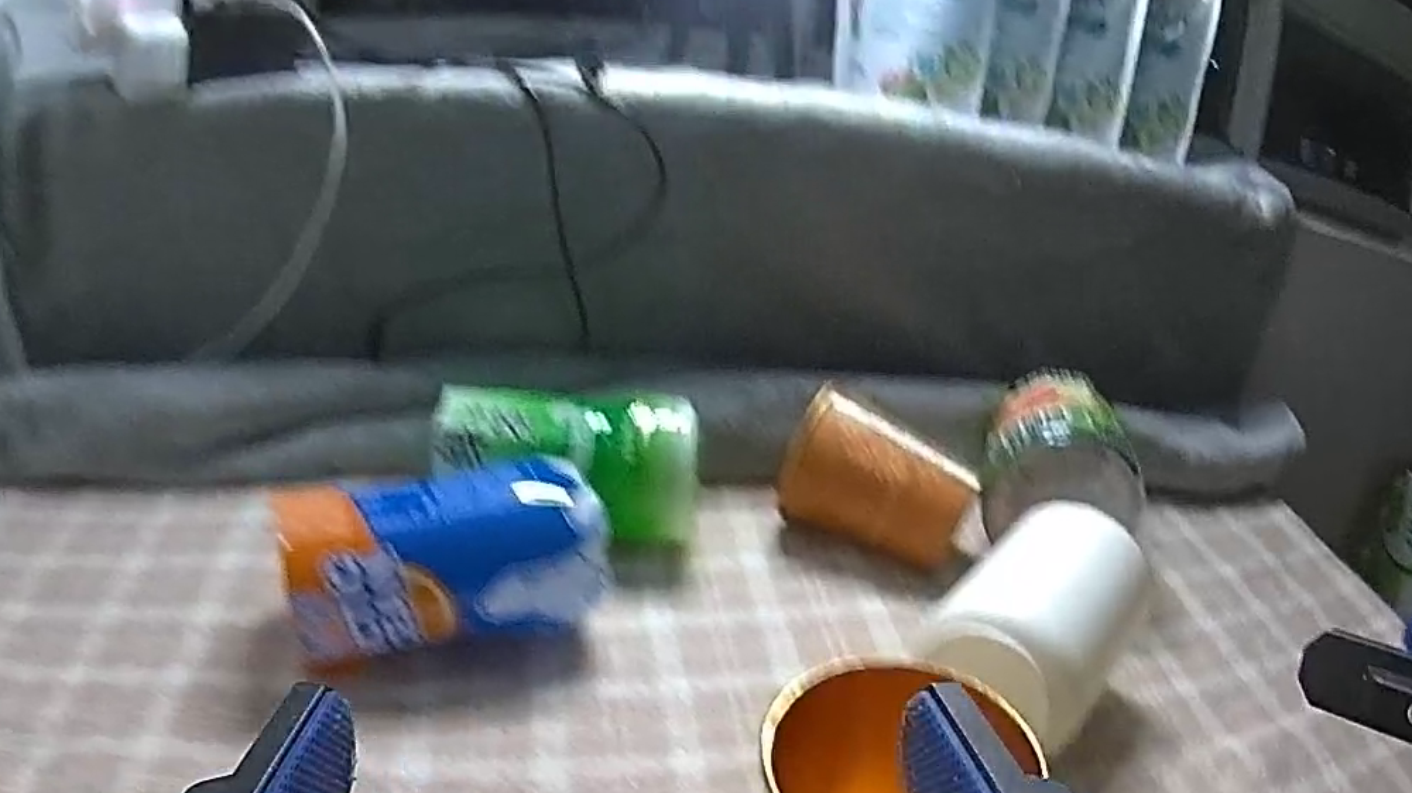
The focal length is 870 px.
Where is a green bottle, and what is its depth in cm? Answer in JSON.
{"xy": [633, 445], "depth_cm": 37.1}
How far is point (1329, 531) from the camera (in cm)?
61.2
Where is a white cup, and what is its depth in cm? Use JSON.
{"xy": [1049, 610], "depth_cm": 27.0}
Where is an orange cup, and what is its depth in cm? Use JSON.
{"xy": [860, 476], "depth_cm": 38.5}
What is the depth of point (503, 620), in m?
0.315
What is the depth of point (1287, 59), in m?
1.113
